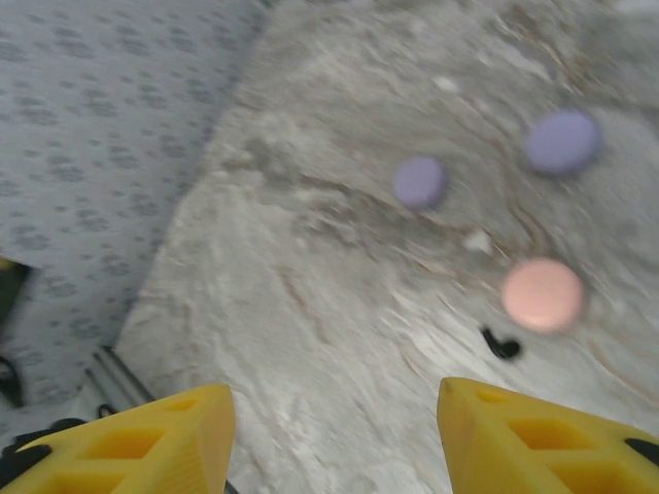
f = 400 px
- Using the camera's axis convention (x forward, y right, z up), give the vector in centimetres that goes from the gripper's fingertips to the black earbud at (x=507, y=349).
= [18.3, 12.0, -3.6]
